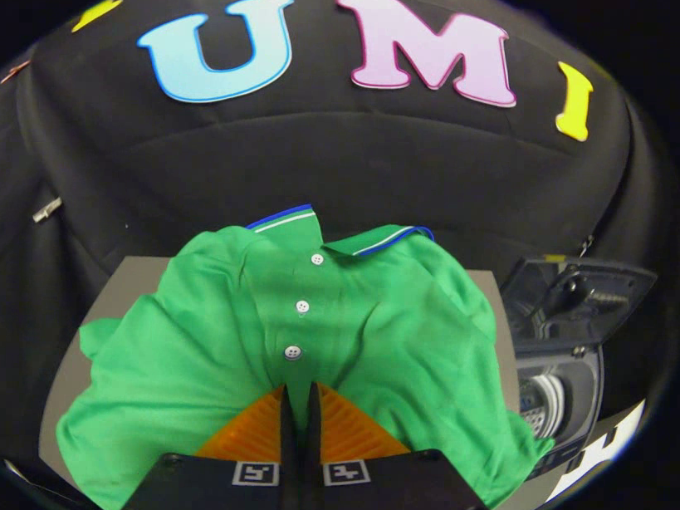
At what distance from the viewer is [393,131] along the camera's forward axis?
0.528 m

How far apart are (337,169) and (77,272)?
97.9 centimetres

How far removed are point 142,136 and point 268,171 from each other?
34.6 centimetres

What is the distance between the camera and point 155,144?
49.7 cm

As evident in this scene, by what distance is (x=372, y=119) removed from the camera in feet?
1.663

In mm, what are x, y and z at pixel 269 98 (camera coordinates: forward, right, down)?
(458, -129, -374)

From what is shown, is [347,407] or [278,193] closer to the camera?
[347,407]

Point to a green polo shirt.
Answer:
[232, 343]

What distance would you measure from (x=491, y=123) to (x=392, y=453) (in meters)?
0.689

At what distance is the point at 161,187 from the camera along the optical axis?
596 mm

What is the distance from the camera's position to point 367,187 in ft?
2.083

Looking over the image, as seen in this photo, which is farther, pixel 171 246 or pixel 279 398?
pixel 171 246

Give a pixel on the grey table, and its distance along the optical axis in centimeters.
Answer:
(132, 281), 22.4 centimeters

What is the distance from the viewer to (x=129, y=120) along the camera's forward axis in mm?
427

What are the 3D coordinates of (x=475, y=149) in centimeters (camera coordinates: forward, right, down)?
(54.4, 32.6, -28.9)

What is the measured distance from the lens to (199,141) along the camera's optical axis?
51.4 cm

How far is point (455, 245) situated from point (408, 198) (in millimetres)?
241

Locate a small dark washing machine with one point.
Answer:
(564, 384)

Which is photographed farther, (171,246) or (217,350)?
(171,246)

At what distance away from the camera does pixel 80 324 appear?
26.28 inches
